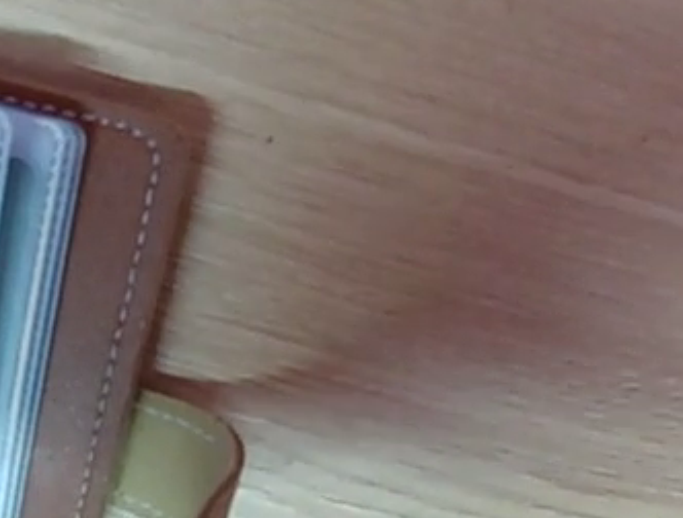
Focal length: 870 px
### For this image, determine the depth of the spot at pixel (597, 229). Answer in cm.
13.1 centimeters.

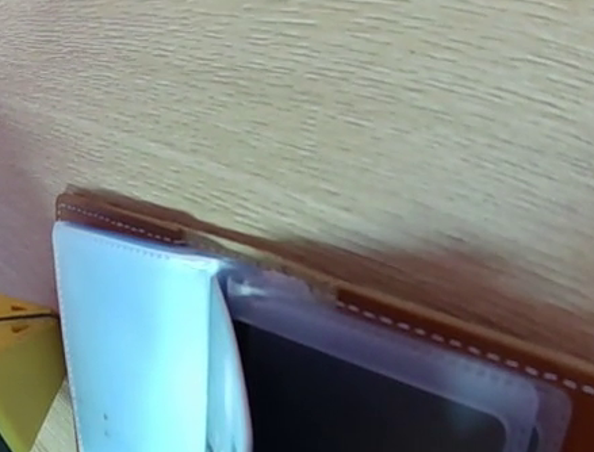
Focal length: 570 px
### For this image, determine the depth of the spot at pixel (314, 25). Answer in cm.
9.4 centimeters.

